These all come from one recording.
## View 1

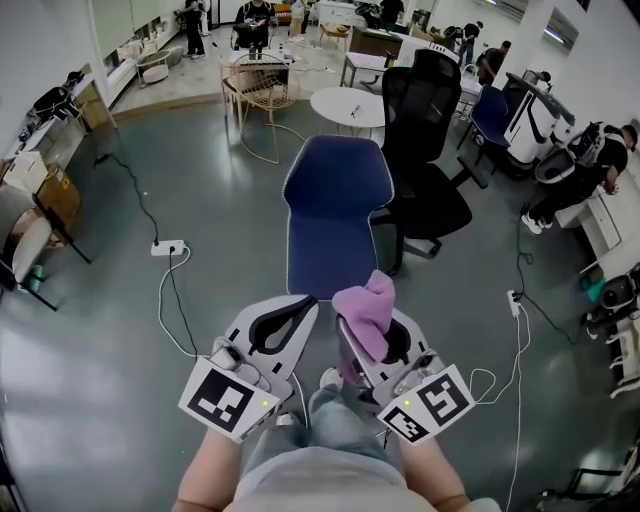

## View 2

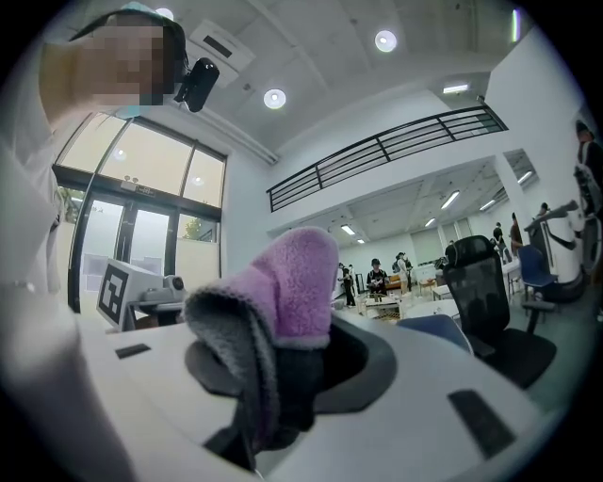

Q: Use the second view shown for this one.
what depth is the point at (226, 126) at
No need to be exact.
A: 268 centimetres
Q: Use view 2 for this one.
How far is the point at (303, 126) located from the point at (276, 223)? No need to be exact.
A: 278 centimetres
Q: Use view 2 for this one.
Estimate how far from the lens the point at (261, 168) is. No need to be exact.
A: 388 centimetres
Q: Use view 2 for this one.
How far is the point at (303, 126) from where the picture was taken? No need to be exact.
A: 328 centimetres
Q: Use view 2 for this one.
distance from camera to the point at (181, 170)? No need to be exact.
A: 224 centimetres
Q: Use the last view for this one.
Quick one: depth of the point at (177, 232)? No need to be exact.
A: 207 centimetres
